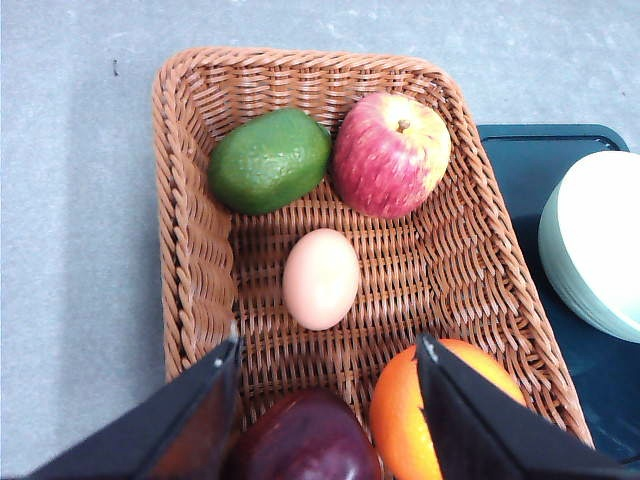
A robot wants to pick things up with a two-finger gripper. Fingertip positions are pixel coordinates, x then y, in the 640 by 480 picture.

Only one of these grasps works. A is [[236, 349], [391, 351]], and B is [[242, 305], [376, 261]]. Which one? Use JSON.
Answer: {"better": "B", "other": "slips"}

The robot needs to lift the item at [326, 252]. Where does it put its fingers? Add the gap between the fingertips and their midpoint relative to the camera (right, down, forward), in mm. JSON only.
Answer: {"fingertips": [[261, 284], [366, 289]], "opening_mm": 65, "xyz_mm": [-11, 29, 274]}

